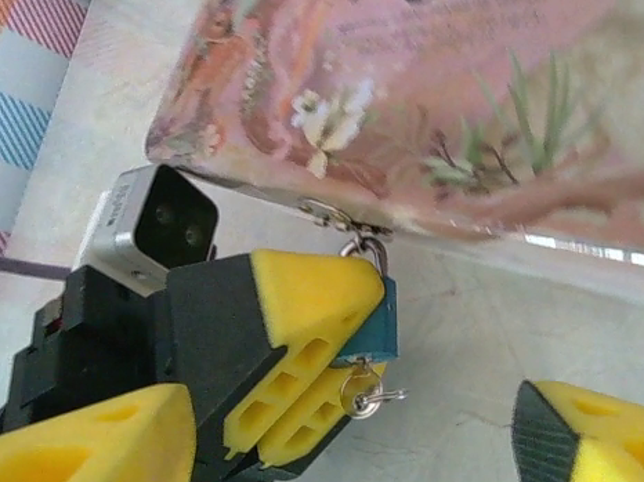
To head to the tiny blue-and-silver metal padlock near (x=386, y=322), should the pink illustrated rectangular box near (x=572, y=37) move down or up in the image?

Down.

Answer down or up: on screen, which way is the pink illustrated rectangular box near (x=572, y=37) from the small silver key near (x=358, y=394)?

Up.

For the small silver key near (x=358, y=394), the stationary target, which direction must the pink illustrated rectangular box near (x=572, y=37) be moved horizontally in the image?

Left.

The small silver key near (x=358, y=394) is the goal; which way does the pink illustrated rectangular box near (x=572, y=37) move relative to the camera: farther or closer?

Farther.

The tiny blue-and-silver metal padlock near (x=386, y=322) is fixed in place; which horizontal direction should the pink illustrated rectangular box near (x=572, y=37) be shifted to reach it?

Left.

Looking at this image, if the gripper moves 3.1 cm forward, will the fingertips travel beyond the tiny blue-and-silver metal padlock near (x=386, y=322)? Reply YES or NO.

NO.

